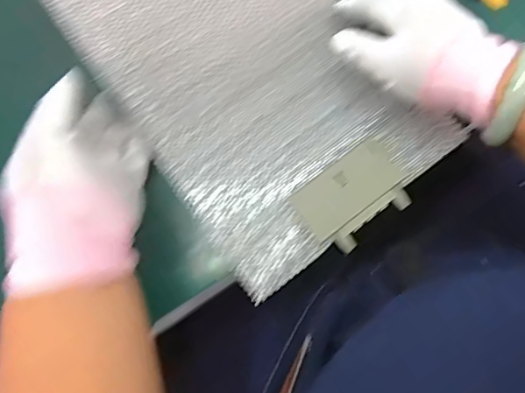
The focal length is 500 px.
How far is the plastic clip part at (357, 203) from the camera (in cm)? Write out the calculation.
Edges: (311, 230), (397, 166)
Actual size ≈ 8.1 cm
Size in pixels = √((397 − 311)² + (230 − 166)²) = 107 px
Depth = focal length × actual size / size in pixels = 500 × 8.1 / 107 = 37.9 cm
